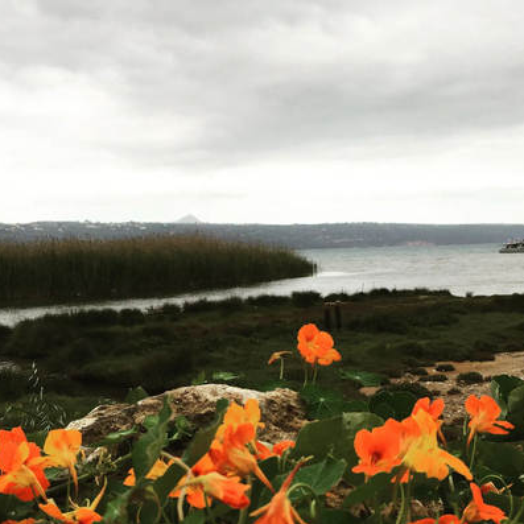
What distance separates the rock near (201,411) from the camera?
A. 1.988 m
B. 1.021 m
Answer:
B
